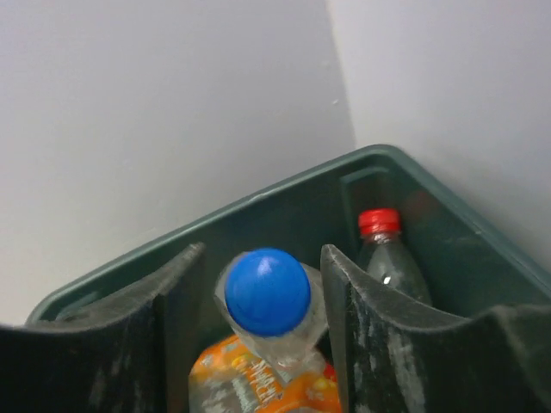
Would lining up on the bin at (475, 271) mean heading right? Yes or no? Yes.
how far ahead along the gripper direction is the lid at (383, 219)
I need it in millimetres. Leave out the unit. 93
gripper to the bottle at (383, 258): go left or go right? right
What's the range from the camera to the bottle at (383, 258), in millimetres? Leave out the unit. 281
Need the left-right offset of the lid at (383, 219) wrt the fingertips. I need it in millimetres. right by 94
